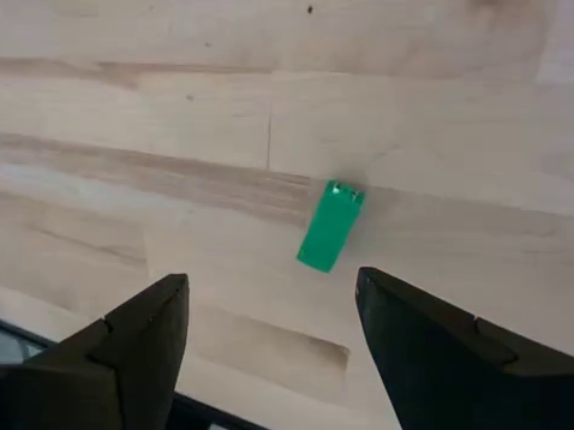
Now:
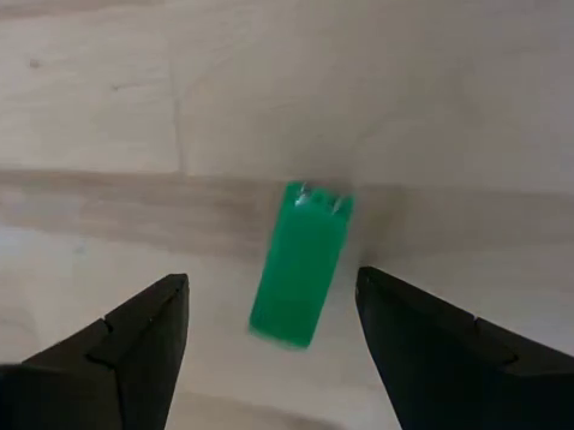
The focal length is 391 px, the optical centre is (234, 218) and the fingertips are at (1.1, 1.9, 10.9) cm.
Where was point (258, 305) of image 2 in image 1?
[302, 249]
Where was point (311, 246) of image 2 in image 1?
[337, 216]
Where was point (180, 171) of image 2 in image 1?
[266, 168]
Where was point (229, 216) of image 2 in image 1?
[291, 197]
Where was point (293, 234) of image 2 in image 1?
[328, 210]
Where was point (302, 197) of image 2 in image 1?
[335, 189]
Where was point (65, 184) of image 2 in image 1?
[191, 168]
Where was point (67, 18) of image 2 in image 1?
[216, 76]
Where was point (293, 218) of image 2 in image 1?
[329, 200]
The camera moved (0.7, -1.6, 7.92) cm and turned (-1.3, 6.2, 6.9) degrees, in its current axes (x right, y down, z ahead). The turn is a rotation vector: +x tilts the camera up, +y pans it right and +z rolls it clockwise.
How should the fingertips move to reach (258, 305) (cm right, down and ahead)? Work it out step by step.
In image 1: (302, 249)
Lens distortion: small
Corrected for the turn = (302, 249) rotated by (1.3, -6.2, -6.9) degrees = (262, 234)
Disparity in y = 234 - 305 = -71 px
Pixels from centre = 234 - 218 = 16 px
Depth = (focal length × move down - pixels from centre × move ahead) / disparity = (391 × (-1.6) - 16 × 7.92) / (-71) = (-625.6 - 126.72) / (-71) = -752.32 / (-71) = 10.6 cm
Right of the camera = (x - centre x) × depth / focal length = (258 - 234) × 10.6 / 391 = 0.7 cm
Down from the camera = (y - centre y) × depth / focal length = (305 - 218) × 10.6 / 391 = 2.4 cm
Offset = (right, down, depth) - fingertips = (0.7, 2.4, 10.6) - (1.1, 1.9, 10.9) = (-0.4, 0.5, -0.3) cm
Would the fingertips close on that exact spot? yes
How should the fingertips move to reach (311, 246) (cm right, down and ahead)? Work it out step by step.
In image 1: (337, 216)
Lens distortion: small
Corrected for the turn = (337, 216) rotated by (1.3, -6.2, -6.9) degrees = (292, 198)
Disparity in y = 198 - 246 = -48 px
Pixels from centre = 198 - 218 = -20 px
Depth = (focal length × move down - pixels from centre × move ahead) / disparity = (391 × (-1.6) - (-20) × 7.92) / (-48) = (-625.6 - (-158.4)) / (-48) = -467.2 / (-48) = 9.7 cm
Right of the camera = (x - centre x) × depth / focal length = (311 - 234) × 9.7 / 391 = 1.9 cm
Down from the camera = (y - centre y) × depth / focal length = (246 - 218) × 9.7 / 391 = 0.7 cm
Offset = (right, down, depth) - fingertips = (1.9, 0.7, 9.7) - (1.1, 1.9, 10.9) = (0.8, -1.2, -1.2) cm
Would the fingertips close on that exact spot? maybe
